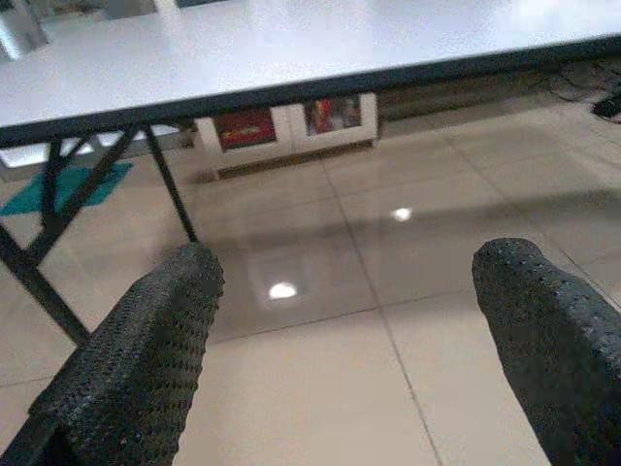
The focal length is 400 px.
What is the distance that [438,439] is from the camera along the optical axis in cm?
75.6

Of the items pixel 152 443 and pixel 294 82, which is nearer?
pixel 152 443

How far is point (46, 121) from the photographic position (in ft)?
1.330

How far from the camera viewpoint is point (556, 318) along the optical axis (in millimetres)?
66

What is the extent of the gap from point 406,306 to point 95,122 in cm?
80.9

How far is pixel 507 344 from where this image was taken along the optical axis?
84mm

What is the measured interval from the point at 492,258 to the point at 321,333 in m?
0.912

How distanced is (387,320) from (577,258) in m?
0.550

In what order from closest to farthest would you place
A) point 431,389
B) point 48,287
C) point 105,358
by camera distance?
1. point 105,358
2. point 48,287
3. point 431,389

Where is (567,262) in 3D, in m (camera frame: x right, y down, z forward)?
(0.677, 0.088, 1.044)

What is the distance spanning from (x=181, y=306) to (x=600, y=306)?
0.243 feet

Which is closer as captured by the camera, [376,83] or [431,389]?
[376,83]

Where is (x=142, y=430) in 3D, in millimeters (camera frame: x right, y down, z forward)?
(-27, 32, 62)

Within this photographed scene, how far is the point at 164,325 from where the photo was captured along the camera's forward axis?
0.229ft

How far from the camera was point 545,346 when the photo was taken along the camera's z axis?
70mm

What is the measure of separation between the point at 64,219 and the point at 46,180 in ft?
0.326

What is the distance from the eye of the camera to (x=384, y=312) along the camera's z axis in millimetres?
995

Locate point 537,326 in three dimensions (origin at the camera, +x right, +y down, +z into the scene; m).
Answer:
(0.041, 0.018, 0.072)

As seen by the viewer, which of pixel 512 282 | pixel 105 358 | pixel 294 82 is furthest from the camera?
pixel 294 82

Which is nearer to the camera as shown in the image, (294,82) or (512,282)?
(512,282)

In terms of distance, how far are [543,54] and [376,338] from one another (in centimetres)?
70.9

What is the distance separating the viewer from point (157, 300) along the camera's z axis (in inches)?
2.81

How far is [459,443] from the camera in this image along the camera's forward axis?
2.445 feet
